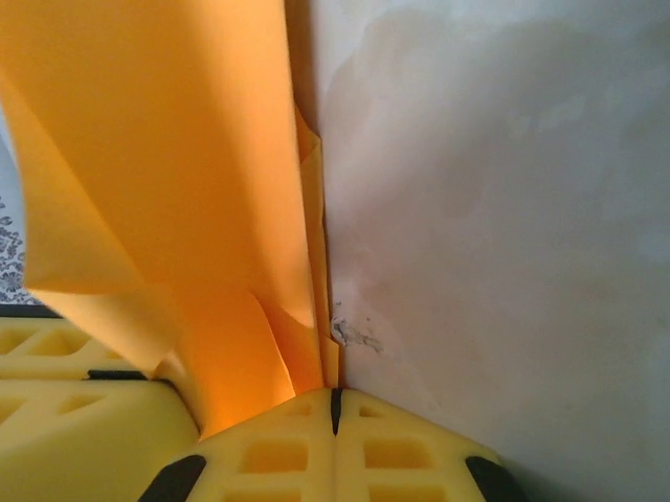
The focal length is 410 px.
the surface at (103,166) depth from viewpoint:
61 millimeters.
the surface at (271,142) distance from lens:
62 millimeters.
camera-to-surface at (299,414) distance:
78 millimeters.
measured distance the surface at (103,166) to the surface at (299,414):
54 millimeters.
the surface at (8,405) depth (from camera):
65 millimeters.
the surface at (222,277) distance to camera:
73 millimeters.
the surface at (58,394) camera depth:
67 millimeters.
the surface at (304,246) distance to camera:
69 millimeters.
